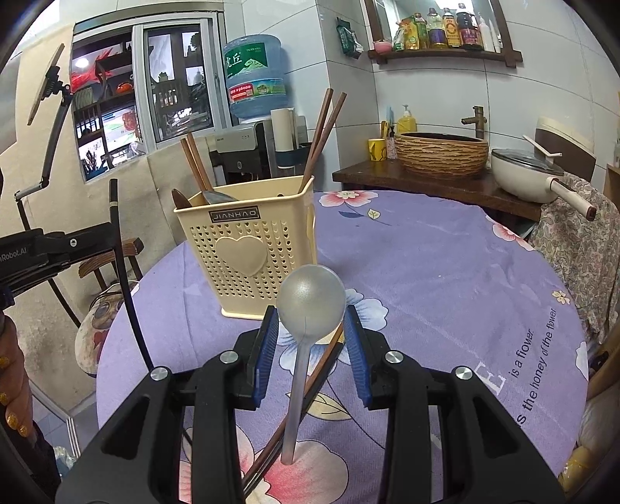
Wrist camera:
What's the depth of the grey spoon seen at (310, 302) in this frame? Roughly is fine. I'd estimate 5in.
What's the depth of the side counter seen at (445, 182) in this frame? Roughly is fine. I'd estimate 27in.
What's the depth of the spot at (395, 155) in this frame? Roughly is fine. I'd estimate 40in.
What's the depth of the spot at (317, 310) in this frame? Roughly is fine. I'd estimate 5in.
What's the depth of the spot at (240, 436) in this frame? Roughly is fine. I'd estimate 6in.
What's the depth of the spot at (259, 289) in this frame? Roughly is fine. I'd estimate 10in.
